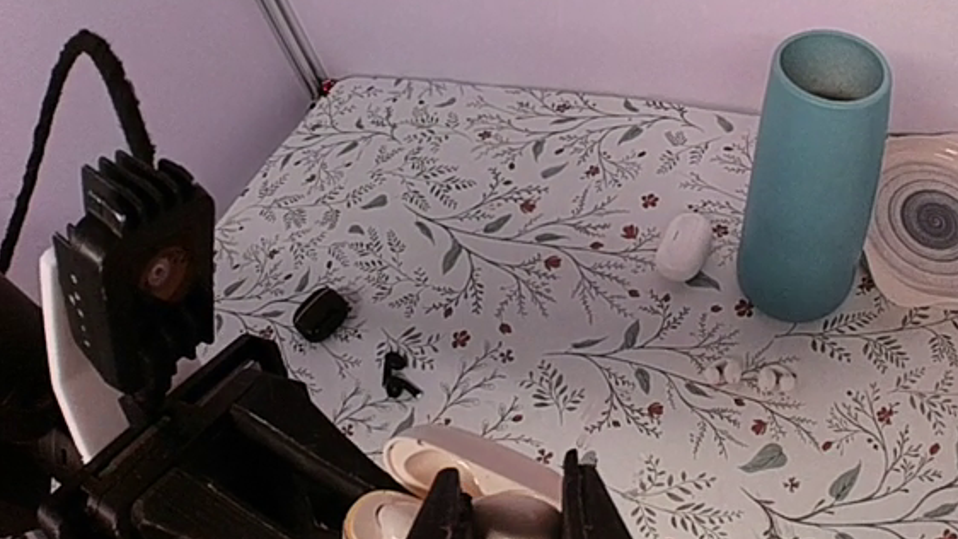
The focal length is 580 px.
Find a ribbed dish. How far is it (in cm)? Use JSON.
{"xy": [946, 219], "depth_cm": 41.1}
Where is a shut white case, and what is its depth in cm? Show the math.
Location: (682, 246)
Endpoints: (661, 236), (707, 259)
Apparent size = sqrt((707 - 661)^2 + (259 - 236)^2) = 51 px
Physical size ≈ 4.3 cm
Distance from the camera = focal length * physical size / apparent size = 580 * 4.3 / 51 = 48.9 cm
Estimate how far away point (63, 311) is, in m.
0.110
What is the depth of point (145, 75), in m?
0.615
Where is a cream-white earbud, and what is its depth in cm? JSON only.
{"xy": [517, 534], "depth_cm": 7.6}
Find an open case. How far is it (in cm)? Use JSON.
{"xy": [495, 459], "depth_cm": 12.5}
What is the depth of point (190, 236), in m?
0.120
